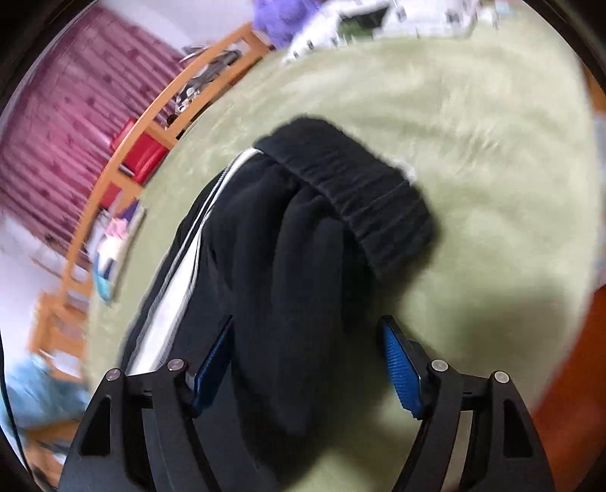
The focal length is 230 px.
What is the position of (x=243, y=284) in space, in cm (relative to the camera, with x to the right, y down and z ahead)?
(-3.3, 1.3, 11.8)

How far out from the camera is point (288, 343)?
0.326ft

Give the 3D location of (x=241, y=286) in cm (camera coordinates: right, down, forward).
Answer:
(-3.4, 1.5, 11.8)

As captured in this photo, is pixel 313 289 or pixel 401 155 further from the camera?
pixel 401 155

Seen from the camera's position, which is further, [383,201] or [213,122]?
[213,122]

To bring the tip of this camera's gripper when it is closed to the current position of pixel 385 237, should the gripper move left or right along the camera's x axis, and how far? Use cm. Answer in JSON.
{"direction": "right", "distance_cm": 3.8}

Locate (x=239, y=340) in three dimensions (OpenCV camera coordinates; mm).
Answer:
(-34, 42, 109)

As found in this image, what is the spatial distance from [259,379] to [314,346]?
1.34 inches

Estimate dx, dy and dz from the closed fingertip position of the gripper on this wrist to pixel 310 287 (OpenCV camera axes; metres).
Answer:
(0.001, -0.023, -0.024)

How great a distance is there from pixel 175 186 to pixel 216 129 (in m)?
0.207

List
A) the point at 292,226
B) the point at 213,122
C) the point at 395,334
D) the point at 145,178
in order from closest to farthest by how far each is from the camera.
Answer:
the point at 395,334
the point at 292,226
the point at 213,122
the point at 145,178

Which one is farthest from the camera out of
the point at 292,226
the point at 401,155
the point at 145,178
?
the point at 145,178

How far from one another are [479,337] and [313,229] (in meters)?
0.102

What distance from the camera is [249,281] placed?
117mm

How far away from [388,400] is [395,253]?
7.8 centimetres

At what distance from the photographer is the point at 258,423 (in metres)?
0.103

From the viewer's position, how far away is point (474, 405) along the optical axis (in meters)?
0.053

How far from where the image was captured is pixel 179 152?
0.744 meters

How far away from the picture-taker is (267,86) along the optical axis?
1.732ft

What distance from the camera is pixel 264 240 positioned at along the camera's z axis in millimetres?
122

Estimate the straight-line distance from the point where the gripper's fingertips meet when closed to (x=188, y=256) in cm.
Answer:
15.2

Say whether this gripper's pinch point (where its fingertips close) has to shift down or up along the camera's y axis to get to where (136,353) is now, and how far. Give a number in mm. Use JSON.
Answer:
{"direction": "down", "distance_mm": 99}

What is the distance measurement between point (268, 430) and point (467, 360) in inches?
4.36

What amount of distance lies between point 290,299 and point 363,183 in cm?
7.1

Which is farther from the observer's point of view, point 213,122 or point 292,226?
point 213,122

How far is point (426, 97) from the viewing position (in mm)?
171

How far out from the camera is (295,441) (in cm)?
10.4
